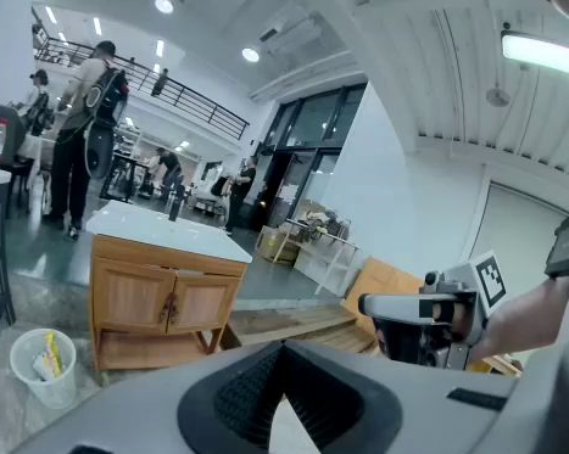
Query: which is nearer, the spot at pixel (x=344, y=133) or the spot at pixel (x=176, y=303)
Result: The spot at pixel (x=176, y=303).
Query: Locate any cabinet doors and estimate the distance from the camera (m). It may not be in the frame, in which case answer "NOT_FOUND".
Result: (x=163, y=301), 0.57 m
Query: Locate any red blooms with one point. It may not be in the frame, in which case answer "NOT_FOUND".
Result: NOT_FOUND
